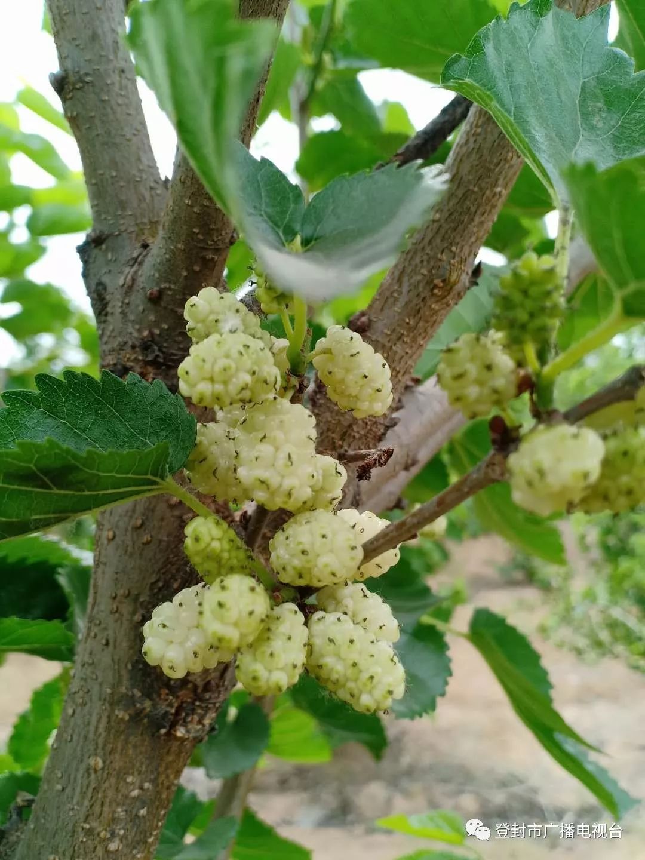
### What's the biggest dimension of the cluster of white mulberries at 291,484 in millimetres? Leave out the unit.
93

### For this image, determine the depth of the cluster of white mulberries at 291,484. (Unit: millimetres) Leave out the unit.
229

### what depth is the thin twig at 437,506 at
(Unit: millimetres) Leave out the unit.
217

